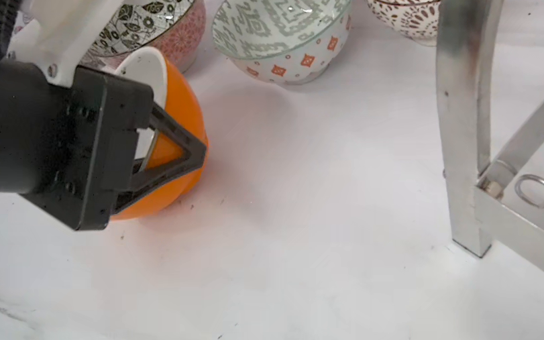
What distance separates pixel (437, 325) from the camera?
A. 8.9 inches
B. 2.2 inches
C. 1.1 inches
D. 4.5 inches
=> A.
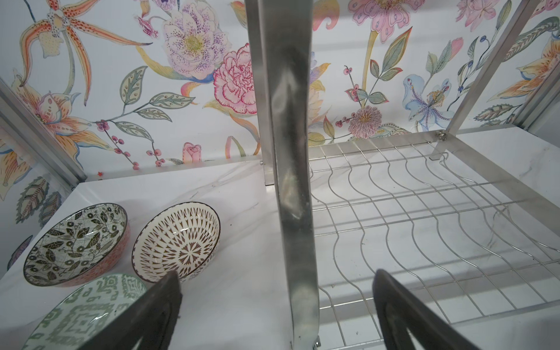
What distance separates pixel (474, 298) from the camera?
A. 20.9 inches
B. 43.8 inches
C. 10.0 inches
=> C.
